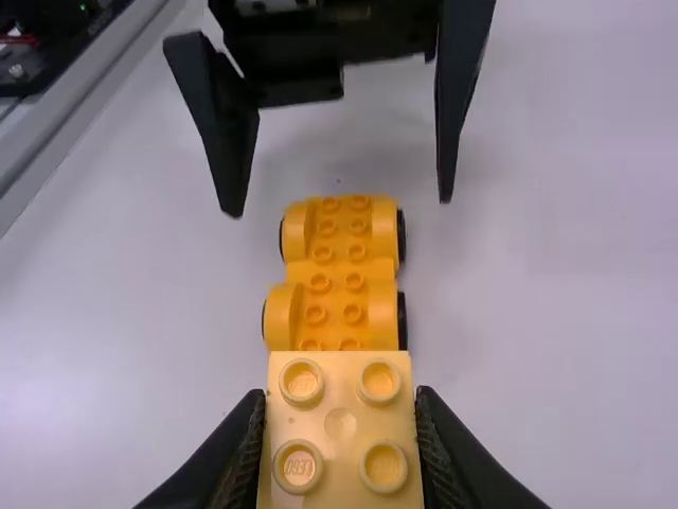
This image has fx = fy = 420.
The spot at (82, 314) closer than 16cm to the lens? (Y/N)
N
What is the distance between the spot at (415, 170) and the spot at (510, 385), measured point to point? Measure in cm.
13.6cm
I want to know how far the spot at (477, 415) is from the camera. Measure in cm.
16.4cm
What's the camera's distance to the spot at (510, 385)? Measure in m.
0.169m
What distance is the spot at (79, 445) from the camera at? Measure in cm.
18.5cm
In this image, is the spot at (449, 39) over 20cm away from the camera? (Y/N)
N
